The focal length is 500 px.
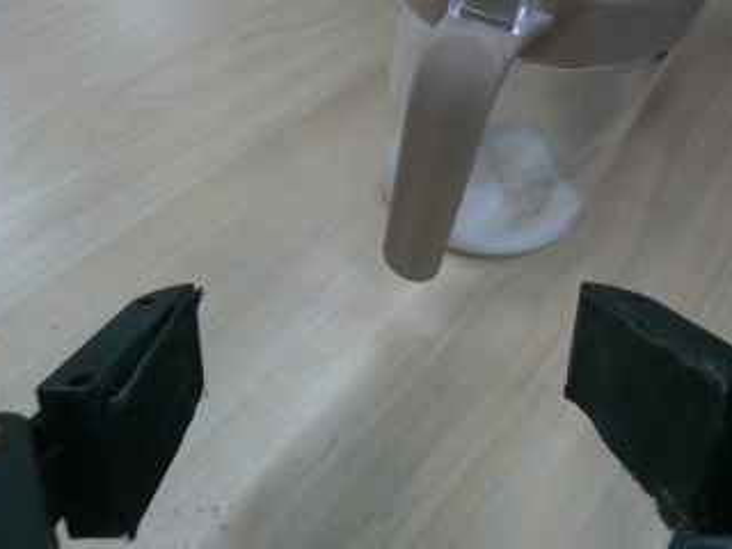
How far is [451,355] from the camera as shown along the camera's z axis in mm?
157

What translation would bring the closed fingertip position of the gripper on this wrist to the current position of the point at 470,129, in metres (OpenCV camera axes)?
(0.017, -0.039, -0.005)

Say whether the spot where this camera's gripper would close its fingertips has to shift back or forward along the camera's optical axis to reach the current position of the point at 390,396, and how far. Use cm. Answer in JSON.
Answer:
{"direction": "forward", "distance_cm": 3.4}

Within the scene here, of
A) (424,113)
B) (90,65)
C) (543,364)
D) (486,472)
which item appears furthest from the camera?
(90,65)

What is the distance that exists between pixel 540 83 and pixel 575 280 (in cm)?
7.8

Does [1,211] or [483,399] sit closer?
[483,399]

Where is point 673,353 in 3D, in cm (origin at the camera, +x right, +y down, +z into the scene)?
(4.4, 1.1, 7.2)

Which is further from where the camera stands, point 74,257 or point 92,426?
point 74,257

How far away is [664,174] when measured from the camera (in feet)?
0.712

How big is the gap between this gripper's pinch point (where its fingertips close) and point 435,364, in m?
0.049

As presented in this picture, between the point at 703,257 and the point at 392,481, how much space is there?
14.6cm

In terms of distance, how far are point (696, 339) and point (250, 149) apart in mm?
176

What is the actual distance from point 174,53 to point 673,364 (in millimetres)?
257

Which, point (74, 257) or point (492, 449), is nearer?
point (492, 449)

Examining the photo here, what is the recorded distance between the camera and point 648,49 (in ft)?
0.389

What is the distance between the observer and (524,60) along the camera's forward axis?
116 mm

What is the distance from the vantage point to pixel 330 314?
0.534 feet

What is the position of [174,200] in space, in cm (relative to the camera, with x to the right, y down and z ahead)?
(-7.4, -2.9, 18.8)

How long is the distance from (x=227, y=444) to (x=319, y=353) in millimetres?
38

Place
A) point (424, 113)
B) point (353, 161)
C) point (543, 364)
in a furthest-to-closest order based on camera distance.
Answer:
1. point (353, 161)
2. point (543, 364)
3. point (424, 113)

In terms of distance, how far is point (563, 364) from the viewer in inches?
6.23

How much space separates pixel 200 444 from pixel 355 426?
0.043 metres

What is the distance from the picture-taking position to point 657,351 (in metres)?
0.075

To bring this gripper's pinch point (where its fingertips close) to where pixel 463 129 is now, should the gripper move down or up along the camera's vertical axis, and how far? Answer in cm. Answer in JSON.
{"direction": "up", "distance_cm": 3.9}

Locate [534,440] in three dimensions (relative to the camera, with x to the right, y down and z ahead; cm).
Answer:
(4.8, 4.7, 14.3)

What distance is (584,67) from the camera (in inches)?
4.62

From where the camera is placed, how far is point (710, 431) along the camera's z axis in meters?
0.066
